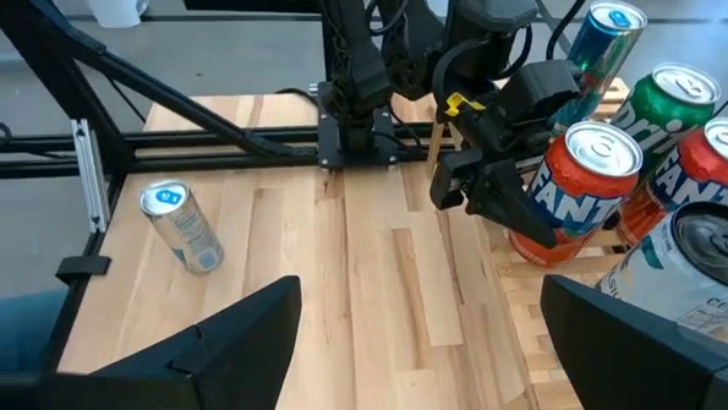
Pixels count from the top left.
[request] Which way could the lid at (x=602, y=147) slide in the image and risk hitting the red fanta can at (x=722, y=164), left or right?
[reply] right
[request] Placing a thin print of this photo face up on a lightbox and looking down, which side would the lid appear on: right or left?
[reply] right
